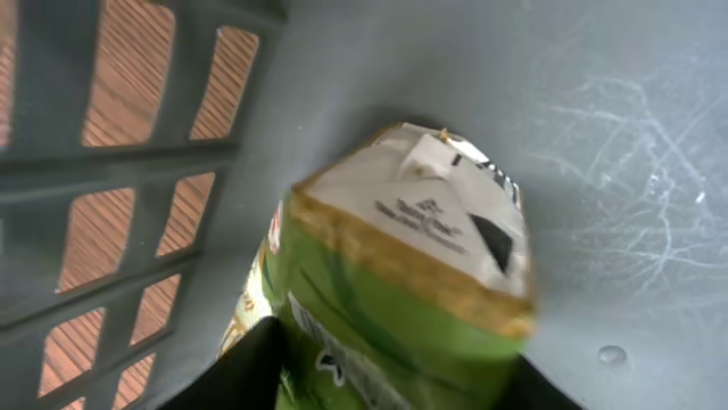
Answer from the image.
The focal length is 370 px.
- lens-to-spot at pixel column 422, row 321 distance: 63 millimetres
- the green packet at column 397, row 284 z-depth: 64 millimetres
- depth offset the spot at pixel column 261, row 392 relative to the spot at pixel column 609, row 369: -30 millimetres
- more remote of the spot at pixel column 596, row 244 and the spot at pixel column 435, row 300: The spot at pixel column 596, row 244
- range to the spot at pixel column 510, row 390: 60 millimetres
